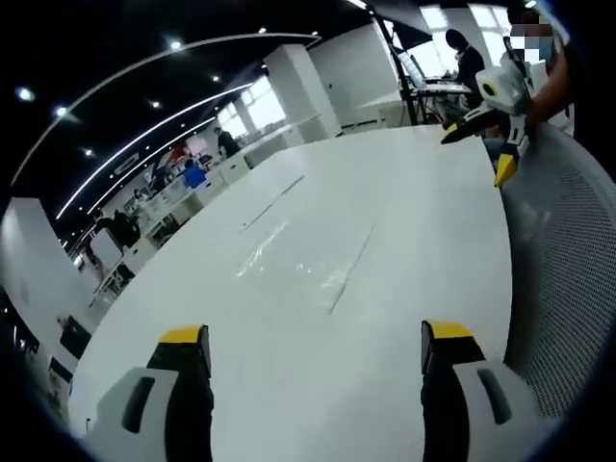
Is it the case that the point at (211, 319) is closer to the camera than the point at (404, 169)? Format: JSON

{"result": true}

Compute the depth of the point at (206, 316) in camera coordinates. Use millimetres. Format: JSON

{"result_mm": 334}

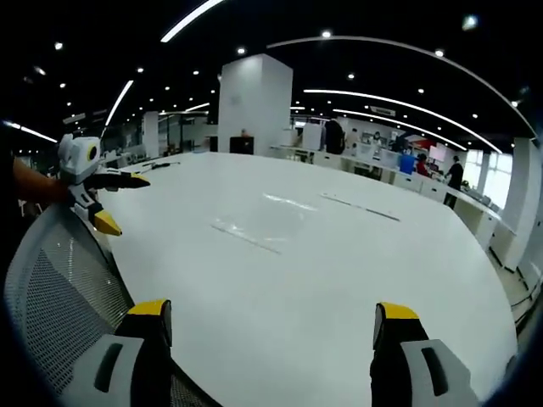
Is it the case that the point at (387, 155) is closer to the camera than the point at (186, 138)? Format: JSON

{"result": true}

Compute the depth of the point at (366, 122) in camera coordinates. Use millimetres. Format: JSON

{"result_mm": 4572}

